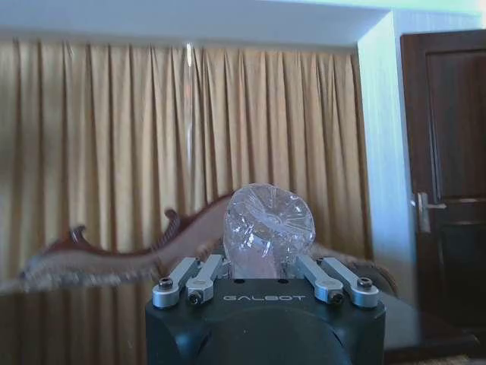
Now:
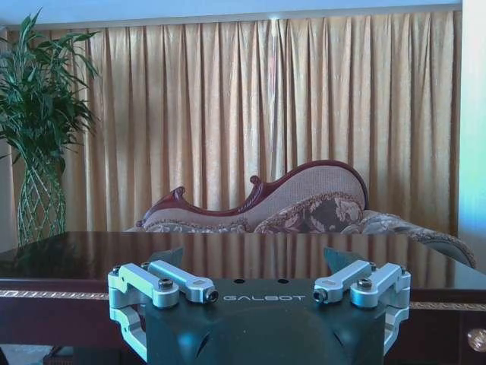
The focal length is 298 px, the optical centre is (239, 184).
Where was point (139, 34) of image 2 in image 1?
[32, 51]
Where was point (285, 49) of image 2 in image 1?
[202, 77]
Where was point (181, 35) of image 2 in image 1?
[85, 55]
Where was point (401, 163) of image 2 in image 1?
[319, 191]
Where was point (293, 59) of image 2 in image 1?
[210, 88]
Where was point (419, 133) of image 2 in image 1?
[332, 162]
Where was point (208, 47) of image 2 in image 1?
[117, 70]
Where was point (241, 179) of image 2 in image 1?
[157, 213]
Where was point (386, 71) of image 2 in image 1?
[299, 103]
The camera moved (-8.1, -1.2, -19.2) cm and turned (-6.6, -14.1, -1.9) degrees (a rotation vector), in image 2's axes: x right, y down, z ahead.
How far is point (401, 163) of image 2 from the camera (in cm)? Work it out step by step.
Same point in image 1: (319, 191)
Lens distortion: small
Without the rotation = (319, 191) rotated by (6.6, 14.1, 1.9) degrees = (406, 160)
Shift in x = 406 - 401 = 5 px, too small to triangulate
Depth: about 263.8 cm
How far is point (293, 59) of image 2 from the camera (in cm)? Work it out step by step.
Same point in image 1: (210, 88)
Lens distortion: small
Without the rotation = (210, 88) rotated by (6.6, 14.1, 1.9) degrees = (288, 48)
Shift in y = 48 - 59 = -11 px
Pixels from centre = 48 - 184 = -136 px
Depth = (focal length * move down - pixels from centre * move ahead) / shift = (298 * (-1.2) - (-136) * (-19.2)) / (-11) = (-357.6 - 2611.2) / (-11) = -2968.8 / (-11) = 269.9 cm
